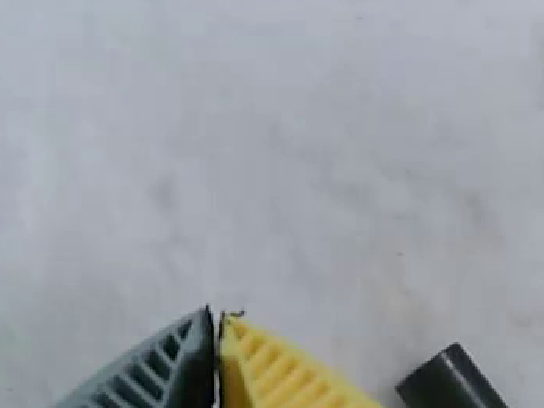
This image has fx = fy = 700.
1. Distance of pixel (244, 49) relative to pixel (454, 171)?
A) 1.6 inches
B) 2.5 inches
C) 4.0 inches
B)
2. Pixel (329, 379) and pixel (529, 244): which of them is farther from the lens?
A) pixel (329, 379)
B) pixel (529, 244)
B)
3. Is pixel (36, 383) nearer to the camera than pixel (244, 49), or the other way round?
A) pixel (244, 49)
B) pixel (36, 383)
B)
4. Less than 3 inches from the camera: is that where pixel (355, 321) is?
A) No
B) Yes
A)
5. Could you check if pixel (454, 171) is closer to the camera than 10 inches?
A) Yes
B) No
A)
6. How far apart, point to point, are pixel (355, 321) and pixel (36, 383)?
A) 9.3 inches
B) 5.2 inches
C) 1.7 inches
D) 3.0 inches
D)
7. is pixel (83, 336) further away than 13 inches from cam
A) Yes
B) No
B)
